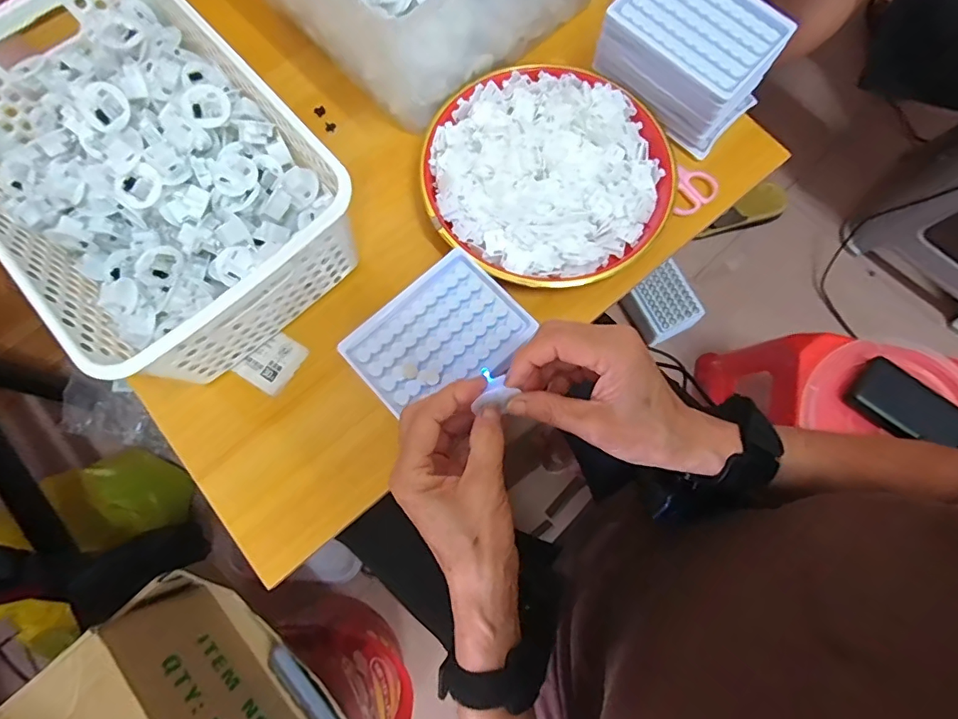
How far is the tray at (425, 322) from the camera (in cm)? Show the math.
Opposite edges: (376, 396), (505, 290)
Actual size ≈ 13.3 cm
Size in pixels = sqrt((505 - 376)^2 + (396 - 290)^2) = 167 px
Focal length ≈ 500 px
Distance = focal length * actual size / size in pixels = 500 * 13.3 / 167 = 39.8 cm
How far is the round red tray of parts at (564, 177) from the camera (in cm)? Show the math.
Opposite edges: (420, 175), (676, 175)
Actual size ≈ 22.6 cm
Size in pixels = 676 - 420 = 256 px
Distance = focal length * actual size / size in pixels = 500 * 22.6 / 256 = 44.1 cm
